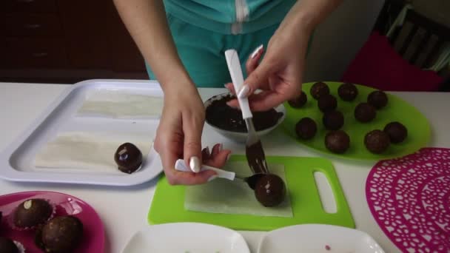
1. What is the distance between the camera and the white bowl of chocolate? (Unit: cm) Answer in JSON.
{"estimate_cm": 79.6}
2. Determine the length of the white bowl of chocolate. (Unit: cm) Answer in JSON.
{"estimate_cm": 12.5}
